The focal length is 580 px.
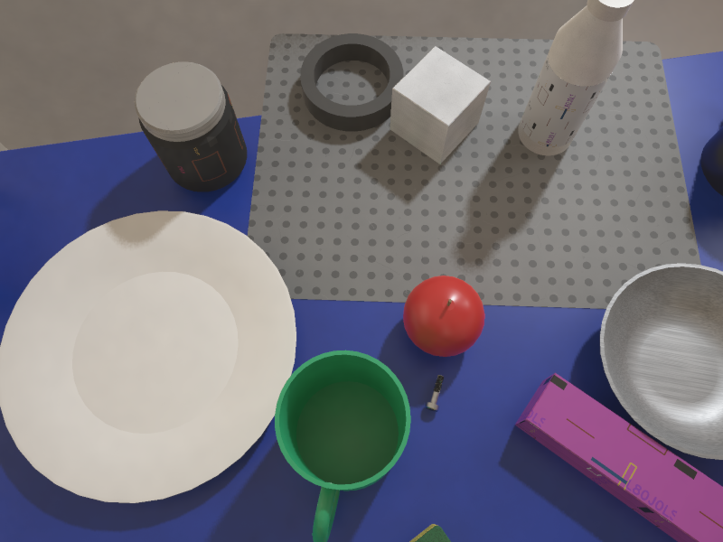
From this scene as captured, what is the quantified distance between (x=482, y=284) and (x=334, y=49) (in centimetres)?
28.3

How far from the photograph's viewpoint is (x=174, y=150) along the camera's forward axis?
0.481 metres

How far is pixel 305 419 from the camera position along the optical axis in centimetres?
47.1

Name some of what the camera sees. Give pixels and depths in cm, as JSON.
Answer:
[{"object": "plate", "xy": [146, 357], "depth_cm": 49.1}, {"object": "bowl", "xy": [670, 355], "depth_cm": 48.7}, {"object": "cube", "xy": [437, 104], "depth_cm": 51.1}, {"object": "mug", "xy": [342, 425], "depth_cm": 46.9}]

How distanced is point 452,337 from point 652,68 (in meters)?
0.385

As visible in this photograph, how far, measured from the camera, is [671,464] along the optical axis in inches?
16.78

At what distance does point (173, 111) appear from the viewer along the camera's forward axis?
0.470 meters

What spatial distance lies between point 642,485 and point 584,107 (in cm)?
30.7

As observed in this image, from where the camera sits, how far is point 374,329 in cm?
50.3

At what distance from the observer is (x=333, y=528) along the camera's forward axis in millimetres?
445

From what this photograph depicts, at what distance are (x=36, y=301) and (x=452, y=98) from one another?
0.403 meters

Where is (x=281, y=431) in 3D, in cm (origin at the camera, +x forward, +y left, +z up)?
(37.9, 5.3, -10.6)

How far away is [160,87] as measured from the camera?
0.479 metres

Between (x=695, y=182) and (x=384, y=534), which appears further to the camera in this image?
(x=695, y=182)

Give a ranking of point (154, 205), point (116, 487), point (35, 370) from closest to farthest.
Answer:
point (116, 487) < point (35, 370) < point (154, 205)

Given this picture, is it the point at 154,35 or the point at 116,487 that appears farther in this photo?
the point at 154,35

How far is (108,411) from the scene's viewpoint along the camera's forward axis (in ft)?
1.557

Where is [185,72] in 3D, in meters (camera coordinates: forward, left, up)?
(0.484, 0.148, 0.167)
